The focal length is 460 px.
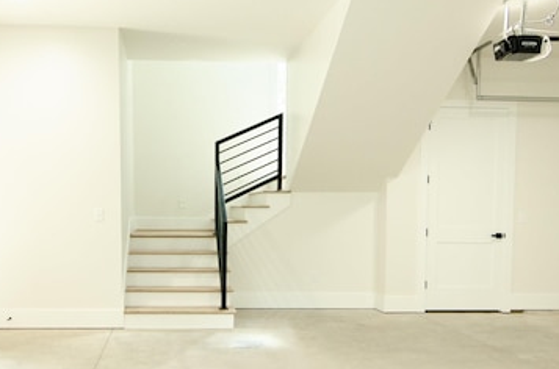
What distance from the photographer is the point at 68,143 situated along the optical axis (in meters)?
4.41

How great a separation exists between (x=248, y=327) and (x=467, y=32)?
3.39 meters

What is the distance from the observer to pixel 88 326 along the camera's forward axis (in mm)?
4530

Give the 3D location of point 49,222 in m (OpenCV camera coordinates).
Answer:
(-2.23, 0.36, 4.45)

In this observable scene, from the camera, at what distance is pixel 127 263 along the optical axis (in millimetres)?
5081

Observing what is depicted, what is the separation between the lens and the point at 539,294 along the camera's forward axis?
220 inches

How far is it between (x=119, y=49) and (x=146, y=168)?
251 centimetres

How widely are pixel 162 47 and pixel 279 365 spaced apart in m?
3.41

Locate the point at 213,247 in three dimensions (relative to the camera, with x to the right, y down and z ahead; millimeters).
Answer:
(-762, 713, 5371)

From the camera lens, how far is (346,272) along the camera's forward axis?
5.51 meters

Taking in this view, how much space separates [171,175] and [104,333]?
2724mm

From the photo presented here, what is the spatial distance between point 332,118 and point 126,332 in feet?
9.22

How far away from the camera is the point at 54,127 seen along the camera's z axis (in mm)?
4375

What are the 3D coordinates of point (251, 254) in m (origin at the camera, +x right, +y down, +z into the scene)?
(-0.33, 0.79, 5.43)

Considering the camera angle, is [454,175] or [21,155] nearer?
[21,155]

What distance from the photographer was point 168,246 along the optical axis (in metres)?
5.39

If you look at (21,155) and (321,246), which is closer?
(21,155)

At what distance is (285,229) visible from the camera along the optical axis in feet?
17.8

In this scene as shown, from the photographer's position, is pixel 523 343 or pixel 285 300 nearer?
pixel 523 343

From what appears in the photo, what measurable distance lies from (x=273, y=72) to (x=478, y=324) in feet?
13.7

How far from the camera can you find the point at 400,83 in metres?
3.97
